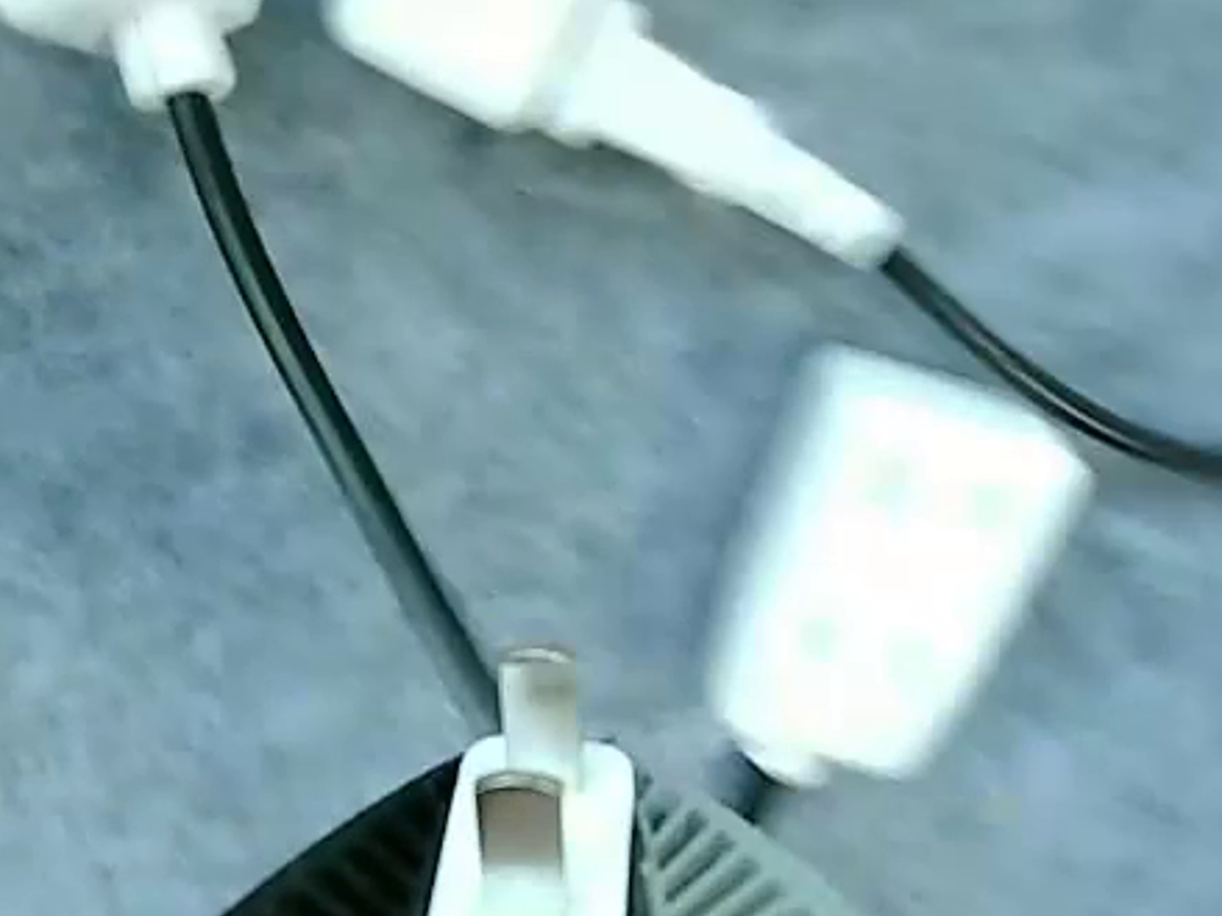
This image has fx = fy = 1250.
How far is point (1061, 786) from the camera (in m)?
0.181
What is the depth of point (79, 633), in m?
0.173
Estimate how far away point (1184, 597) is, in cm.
16.9
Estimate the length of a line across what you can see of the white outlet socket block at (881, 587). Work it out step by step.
Physical size: about 5.7 cm
Endpoints: (801, 786), (966, 381)
Size in the image = sqrt((966 - 801)^2 + (786 - 381)^2) = 437 px
